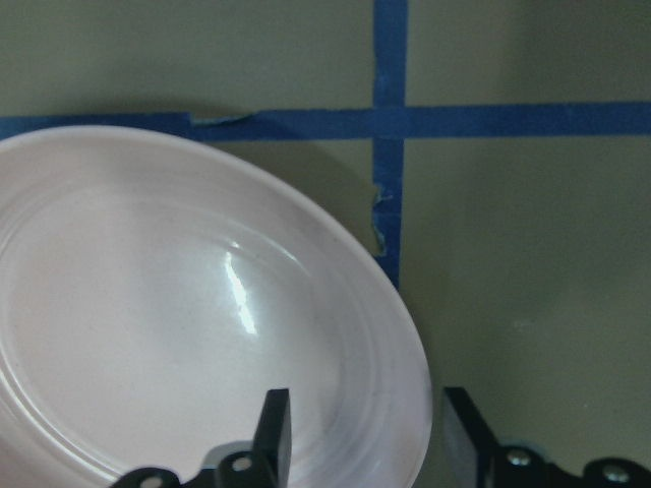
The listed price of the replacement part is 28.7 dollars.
Prompt: closer to camera: the surface at [314, 404] or the surface at [152, 60]?
Response: The surface at [152, 60].

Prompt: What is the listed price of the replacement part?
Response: The listed price of the replacement part is 28.7 dollars.

Prompt: camera to the pink plate at [153, 305] distance pls
Measure in m. No need to be exact.
Response: Roughly 0.18 meters.

Prompt: Less than 0.09 meters from the camera: is that where the surface at [575, 325] is?
Response: Nope.

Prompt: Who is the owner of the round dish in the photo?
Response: The owner of the dish cannot be determined from the photo.

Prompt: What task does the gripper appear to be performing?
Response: The gripper appears to be positioned to grasp the rim of a plate or shallow dish.

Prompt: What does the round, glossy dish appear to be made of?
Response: Plastic or glazed ceramic

Prompt: Distance between the pink plate at [153, 305] and the surface at [314, 404] please
Measure in m. No need to be exact.
Response: Roughly 0.07 meters.

